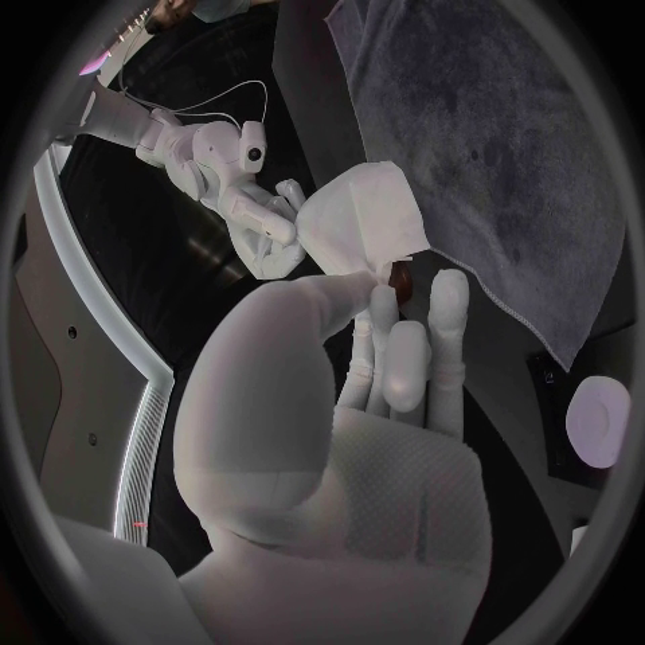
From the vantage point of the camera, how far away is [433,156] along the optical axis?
0.448 feet

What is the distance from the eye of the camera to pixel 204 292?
104.5 cm

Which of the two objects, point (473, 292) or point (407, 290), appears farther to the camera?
point (407, 290)

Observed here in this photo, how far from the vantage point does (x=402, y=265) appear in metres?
0.29

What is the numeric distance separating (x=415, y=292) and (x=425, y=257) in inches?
2.82

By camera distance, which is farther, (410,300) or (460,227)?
(410,300)

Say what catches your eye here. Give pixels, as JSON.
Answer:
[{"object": "mask", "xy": [364, 219]}, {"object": "mat", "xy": [511, 149]}]

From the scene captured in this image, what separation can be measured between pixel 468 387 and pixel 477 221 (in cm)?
21.2

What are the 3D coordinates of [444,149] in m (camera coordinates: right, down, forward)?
(0.114, -0.133, 0.121)

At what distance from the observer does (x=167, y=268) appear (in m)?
0.89

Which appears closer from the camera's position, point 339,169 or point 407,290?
point 407,290

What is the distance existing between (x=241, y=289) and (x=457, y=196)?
1.20 m

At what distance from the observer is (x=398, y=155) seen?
18.1 cm

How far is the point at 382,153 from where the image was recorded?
0.674ft

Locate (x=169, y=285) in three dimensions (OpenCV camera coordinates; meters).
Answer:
(-1.026, -0.204, 0.944)

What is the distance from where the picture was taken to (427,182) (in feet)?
0.53

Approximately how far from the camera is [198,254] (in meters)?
0.93

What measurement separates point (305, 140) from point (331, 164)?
165 millimetres
